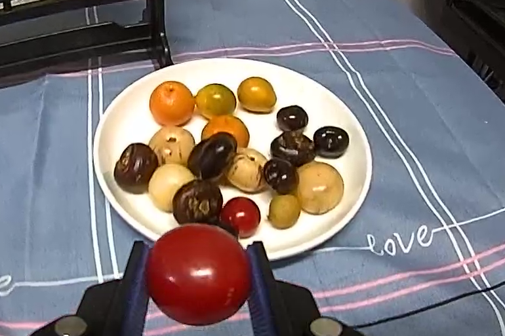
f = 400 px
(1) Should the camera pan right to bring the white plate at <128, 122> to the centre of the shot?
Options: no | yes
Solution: no
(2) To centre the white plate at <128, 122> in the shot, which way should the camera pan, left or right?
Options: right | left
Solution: left
